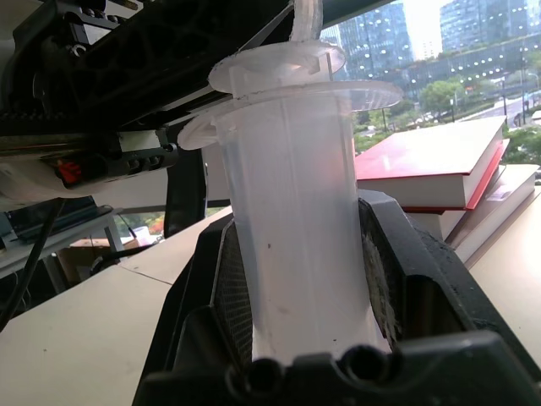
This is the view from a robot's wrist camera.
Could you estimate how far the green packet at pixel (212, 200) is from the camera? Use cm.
I don't see the green packet anywhere in the frame.
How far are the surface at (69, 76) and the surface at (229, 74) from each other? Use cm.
5.0 cm
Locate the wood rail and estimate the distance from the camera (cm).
I can't tell, because I don't see any wood rail.
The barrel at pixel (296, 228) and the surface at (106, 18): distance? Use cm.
9.6 cm
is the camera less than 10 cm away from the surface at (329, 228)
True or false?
true
